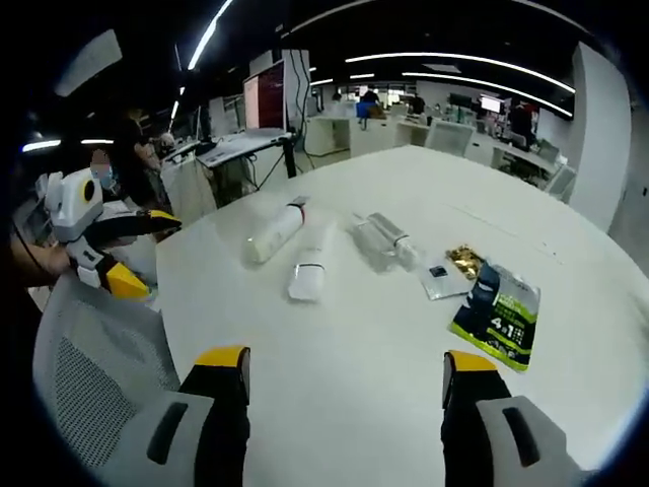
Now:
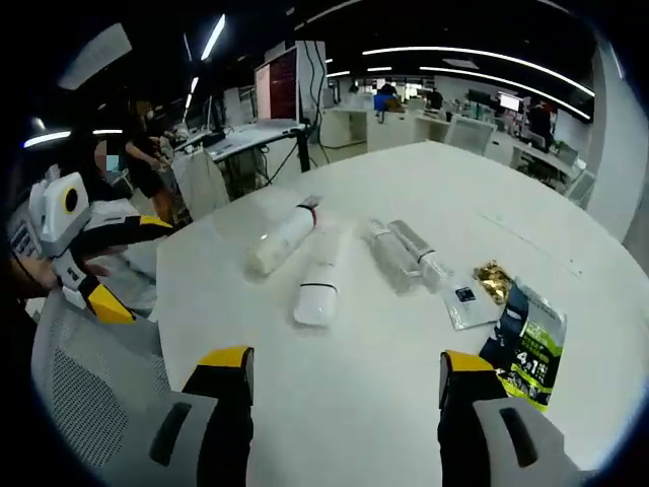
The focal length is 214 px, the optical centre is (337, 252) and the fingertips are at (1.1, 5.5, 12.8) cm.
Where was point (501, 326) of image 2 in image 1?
[473, 296]
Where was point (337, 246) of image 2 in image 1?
[323, 237]
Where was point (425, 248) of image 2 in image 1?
[400, 234]
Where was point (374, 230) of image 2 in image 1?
[356, 222]
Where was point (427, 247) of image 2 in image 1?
[402, 233]
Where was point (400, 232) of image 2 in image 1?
[378, 223]
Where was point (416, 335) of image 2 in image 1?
[395, 305]
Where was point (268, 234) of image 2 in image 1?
[262, 229]
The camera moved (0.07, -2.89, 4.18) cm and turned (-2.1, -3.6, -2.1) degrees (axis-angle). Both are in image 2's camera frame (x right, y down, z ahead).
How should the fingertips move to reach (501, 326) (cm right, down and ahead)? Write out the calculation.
In image 1: (473, 296)
Lens distortion: too large to triangulate
Estimated depth ≈ 18.3 cm
Right of the camera ≈ 19.0 cm
Down from the camera ≈ 8.6 cm
Offset = (right, down, depth) - fingertips = (19.0, 8.6, 18.3) - (1.1, 5.5, 12.8) = (17.9, 3.1, 5.5) cm
Between the fingers? no
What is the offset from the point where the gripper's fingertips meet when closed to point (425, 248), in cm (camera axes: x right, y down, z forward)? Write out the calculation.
In image 1: (400, 234)
Lens distortion: small
Corrected for the turn = (400, 234) rotated by (2.1, 3.6, 2.1) degrees = (416, 228)
Parallax in y = 228 - 248 = -20 px
Pixels from centre = 228 - 252 = -24 px
Depth = (focal length × move down - pixels from centre × move ahead) / parallax = (214 × (-2.89) - (-24) × 4.18) / (-20) = (-618.46 - (-100.32)) / (-20) = -518.14 / (-20) = 25.9 cm
Right of the camera ≈ 11.3 cm
Down from the camera ≈ -0.6 cm
Offset = (right, down, depth) - fingertips = (11.3, -0.6, 25.9) - (1.1, 5.5, 12.8) = (10.2, -6.1, 13.1) cm
Between the fingers? no
